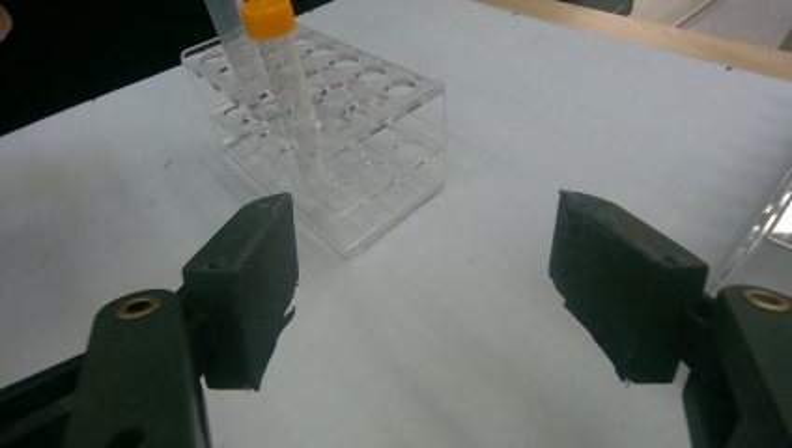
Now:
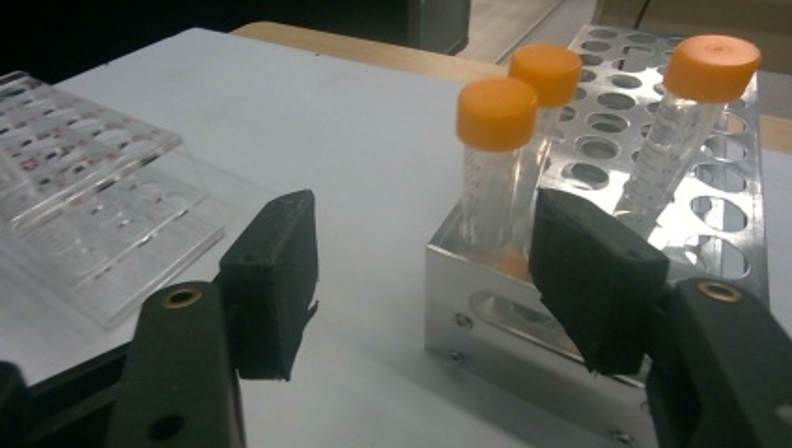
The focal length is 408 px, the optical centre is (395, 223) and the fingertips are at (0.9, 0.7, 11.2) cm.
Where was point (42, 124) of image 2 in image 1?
[309, 62]
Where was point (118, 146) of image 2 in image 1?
[383, 89]
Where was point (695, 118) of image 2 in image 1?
out of view
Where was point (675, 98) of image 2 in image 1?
out of view
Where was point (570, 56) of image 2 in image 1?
out of view
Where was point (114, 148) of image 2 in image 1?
[380, 91]
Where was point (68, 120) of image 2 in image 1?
[330, 60]
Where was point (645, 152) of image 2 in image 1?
out of view
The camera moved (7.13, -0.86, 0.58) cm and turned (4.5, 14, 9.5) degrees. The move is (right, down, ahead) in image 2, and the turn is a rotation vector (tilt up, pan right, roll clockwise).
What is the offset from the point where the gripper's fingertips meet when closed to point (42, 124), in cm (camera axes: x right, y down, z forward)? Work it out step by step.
Same point in image 1: (309, 62)
Lens distortion: small
Without the rotation = (309, 62) rotated by (-4.5, -14, -9.5) degrees = (176, 111)
Parallax in x = 176 - 42 = 134 px
Pixels from centre = 176 - 395 = -219 px
Depth = (focal length * move right - pixels from centre * move ahead) / parallax = (408 * 7.13 - (-219) * 0.58) / 134 = (2909.04 - (-127.02)) / 134 = 3036.06 / 134 = 22.7 cm
Right of the camera ~ -19.9 cm
Down from the camera ~ -5.6 cm
Offset = (right, down, depth) - fingertips = (-19.9, -5.6, 22.7) - (0.9, 0.7, 11.2) = (-20.8, -6.3, 11.5) cm
Between the fingers? no
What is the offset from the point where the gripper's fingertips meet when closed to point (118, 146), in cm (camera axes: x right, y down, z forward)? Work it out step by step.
Same point in image 1: (383, 89)
Lens distortion: small
Without the rotation = (383, 89) rotated by (-4.5, -14, -9.5) degrees = (262, 131)
Parallax in x = 262 - 118 = 144 px
Pixels from centre = 262 - 395 = -133 px
Depth = (focal length * move right - pixels from centre * move ahead) / parallax = (408 * 7.13 - (-133) * 0.58) / 144 = (2909.04 - (-77.14)) / 144 = 2986.18 / 144 = 20.7 cm
Right of the camera ~ -14.2 cm
Down from the camera ~ -4.0 cm
Offset = (right, down, depth) - fingertips = (-14.2, -4.0, 20.7) - (0.9, 0.7, 11.2) = (-15.1, -4.7, 9.5) cm
Between the fingers? no
